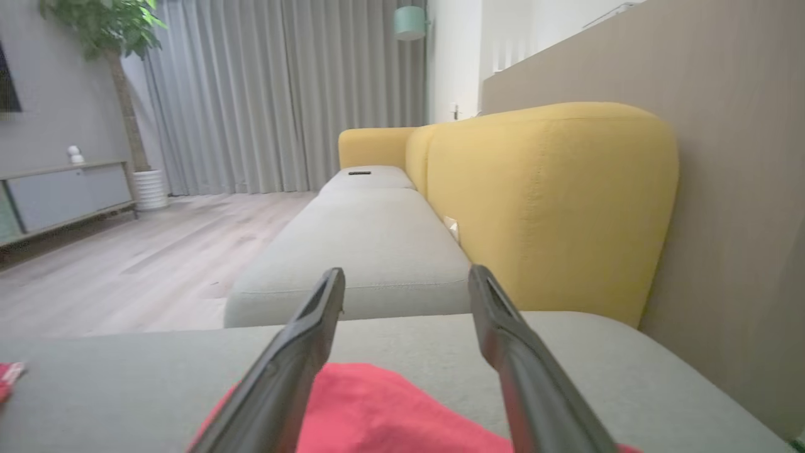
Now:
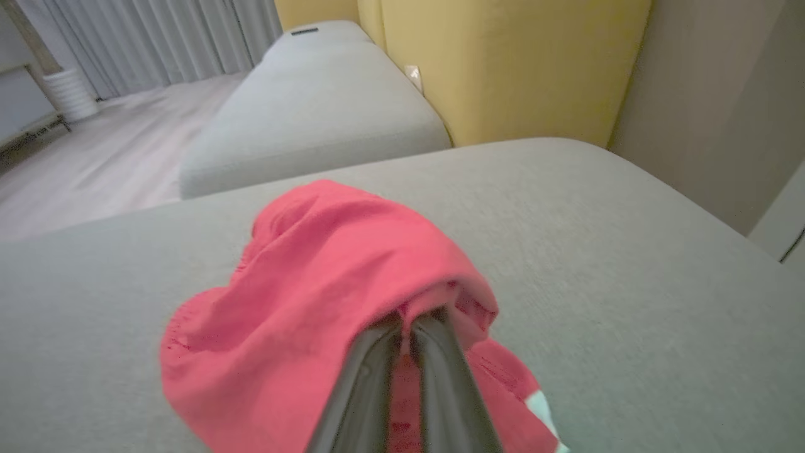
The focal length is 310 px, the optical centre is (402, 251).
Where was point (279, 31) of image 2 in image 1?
[337, 167]
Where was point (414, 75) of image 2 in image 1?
[452, 228]
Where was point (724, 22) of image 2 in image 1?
[746, 230]
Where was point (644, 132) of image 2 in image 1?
[678, 313]
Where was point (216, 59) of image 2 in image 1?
[279, 179]
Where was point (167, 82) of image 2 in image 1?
[233, 190]
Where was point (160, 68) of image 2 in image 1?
[230, 179]
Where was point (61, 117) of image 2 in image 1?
[134, 205]
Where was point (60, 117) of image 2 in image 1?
[133, 205]
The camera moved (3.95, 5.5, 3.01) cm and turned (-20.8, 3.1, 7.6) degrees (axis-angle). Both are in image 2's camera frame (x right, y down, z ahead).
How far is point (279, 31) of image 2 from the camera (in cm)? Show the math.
In image 1: (337, 167)
Lens distortion: small
Corrected for the turn = (337, 167) rotated by (20.8, -3.1, -7.6) degrees = (284, 37)
Parallax in y = 37 − 31 = 6 px, too small to triangulate
Estimated depth ≈ 298.2 cm
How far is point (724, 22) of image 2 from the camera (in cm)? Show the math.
In image 1: (746, 230)
Lens distortion: too large to triangulate
Estimated depth ≈ 39.6 cm
